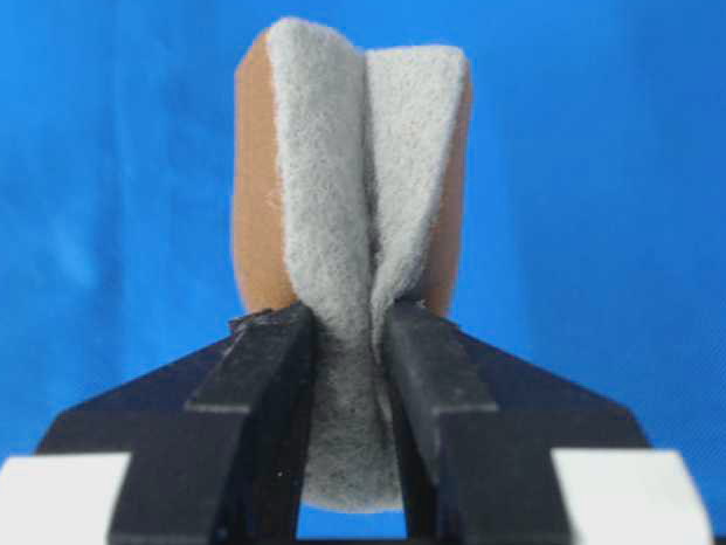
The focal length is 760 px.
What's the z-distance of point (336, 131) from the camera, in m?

approximately 0.148 meters

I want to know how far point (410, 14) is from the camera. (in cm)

approximately 31.6 centimeters

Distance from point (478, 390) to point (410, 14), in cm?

approximately 25.9 centimeters

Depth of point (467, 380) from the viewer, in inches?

approximately 3.5 inches

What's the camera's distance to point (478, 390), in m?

approximately 0.087 meters

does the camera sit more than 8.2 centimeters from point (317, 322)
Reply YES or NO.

YES

